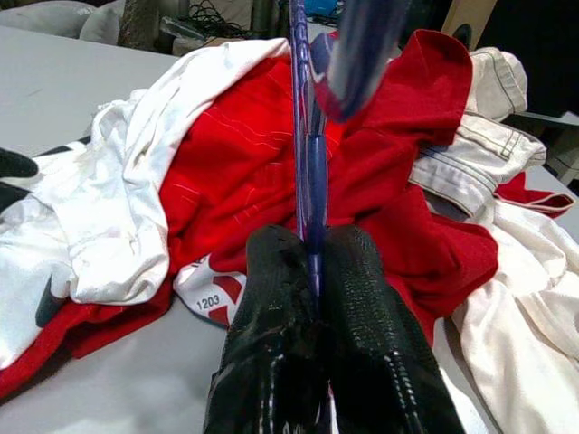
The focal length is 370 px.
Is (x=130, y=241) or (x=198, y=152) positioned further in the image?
(x=198, y=152)

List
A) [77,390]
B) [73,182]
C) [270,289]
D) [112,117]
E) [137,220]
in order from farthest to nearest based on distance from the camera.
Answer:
[112,117] > [73,182] > [137,220] > [77,390] > [270,289]

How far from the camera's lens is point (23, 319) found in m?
0.194

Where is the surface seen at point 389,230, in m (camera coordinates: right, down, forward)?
(0.074, 0.011, 0.266)

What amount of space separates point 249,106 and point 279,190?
9.8 cm

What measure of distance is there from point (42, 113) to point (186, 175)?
31.5 centimetres

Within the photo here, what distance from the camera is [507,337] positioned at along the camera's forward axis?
0.813 feet

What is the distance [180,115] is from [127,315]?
0.146 meters

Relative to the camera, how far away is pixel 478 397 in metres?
0.239

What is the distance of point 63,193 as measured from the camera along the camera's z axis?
0.259 meters

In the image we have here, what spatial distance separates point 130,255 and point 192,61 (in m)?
0.211

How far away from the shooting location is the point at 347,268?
0.072m

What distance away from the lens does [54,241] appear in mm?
223

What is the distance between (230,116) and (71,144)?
0.218 m

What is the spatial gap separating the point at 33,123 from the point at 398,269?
438mm

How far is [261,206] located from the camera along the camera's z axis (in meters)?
0.240

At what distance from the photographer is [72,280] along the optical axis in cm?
18.6

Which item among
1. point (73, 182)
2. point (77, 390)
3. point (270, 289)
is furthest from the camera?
point (73, 182)

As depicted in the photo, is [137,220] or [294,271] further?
[137,220]

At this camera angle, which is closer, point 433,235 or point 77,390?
point 77,390

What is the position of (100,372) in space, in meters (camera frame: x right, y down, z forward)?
(-0.107, 0.090, 0.209)

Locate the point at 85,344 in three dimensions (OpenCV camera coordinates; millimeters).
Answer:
(-118, 76, 214)

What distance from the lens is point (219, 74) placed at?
31.5cm
